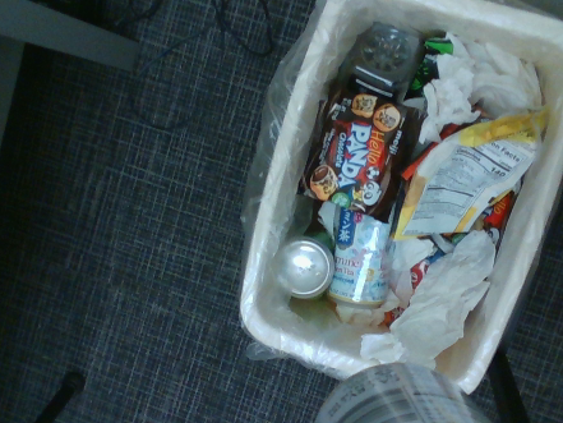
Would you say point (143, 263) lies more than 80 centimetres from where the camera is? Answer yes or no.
Yes.
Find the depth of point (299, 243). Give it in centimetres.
Depth: 90.5 centimetres.
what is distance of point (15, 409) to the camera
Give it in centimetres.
Point (15, 409) sits about 129.3 centimetres away.
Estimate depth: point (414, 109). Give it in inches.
It's about 32.4 inches away.
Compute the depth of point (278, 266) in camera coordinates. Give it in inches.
Somewhere near 35.9 inches.
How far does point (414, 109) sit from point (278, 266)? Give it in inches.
The distance is about 9.6 inches.
